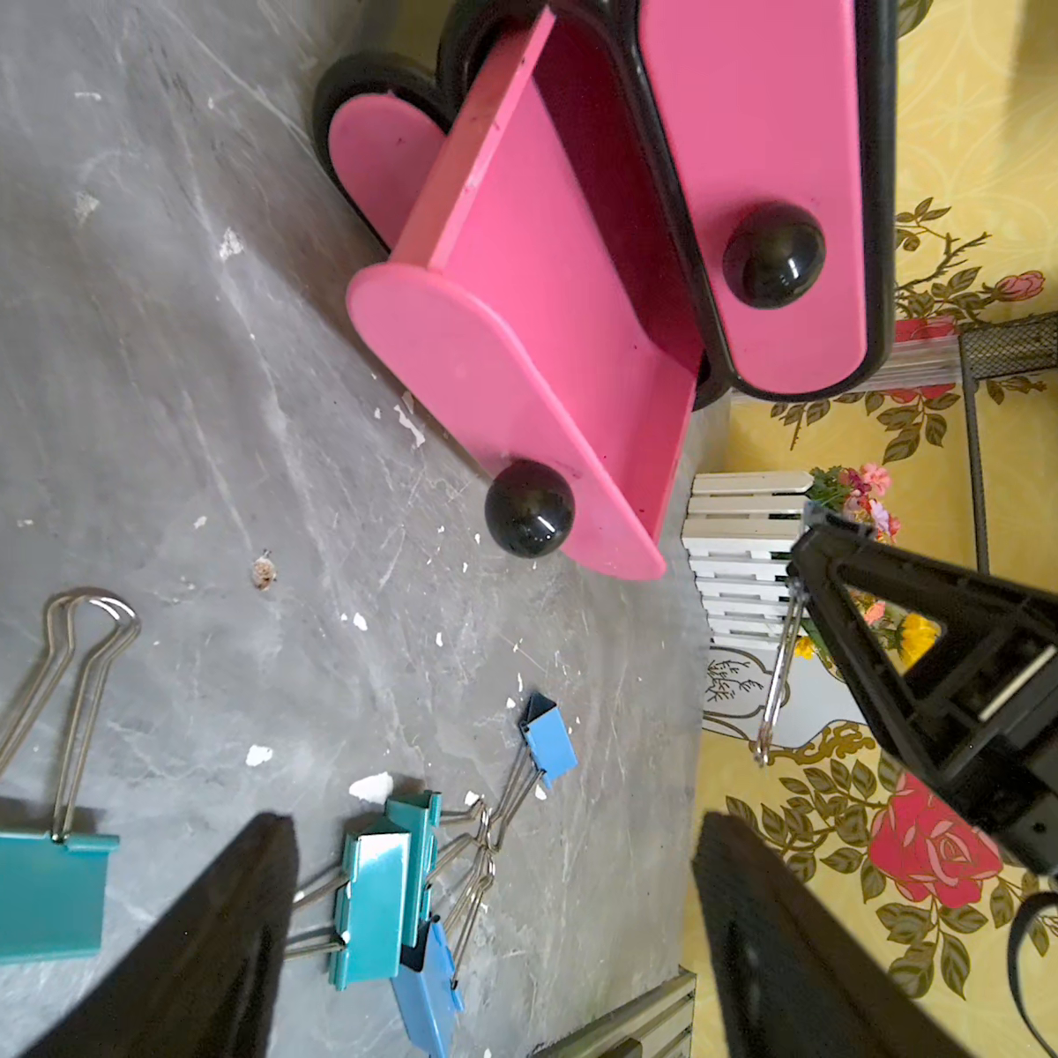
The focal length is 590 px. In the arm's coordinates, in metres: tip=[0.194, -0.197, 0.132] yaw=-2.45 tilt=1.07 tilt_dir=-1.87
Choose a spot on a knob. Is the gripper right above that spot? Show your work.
Knob: pixel (774, 255)
Going straight down, the gripper lands at: (104, 715)
Error right in the image ~ 0.121 m
Error up in the image ~ 0.129 m
Image right, in the arm's axes = (cos(yaw), sin(yaw)) = (cos(-2.45), sin(-2.45)) = (-0.770, -0.638)
Image up, in the arm's axes = (-sin(yaw), cos(yaw)) = (0.638, -0.770)
Move = error right * image right + error up * image up = 0.121 * (-0.770, -0.638) + 0.129 * (0.638, -0.770) = (-0.011, -0.177) m
New position = tip + move = (0.194, -0.197) + (-0.011, -0.177) = (0.183, -0.374) m
Distance to move = sqrt((-0.011)**2 + (-0.177)**2) = 0.177 m
Lined up (within 0.02 m)? 0.177 >= 0.02, so no
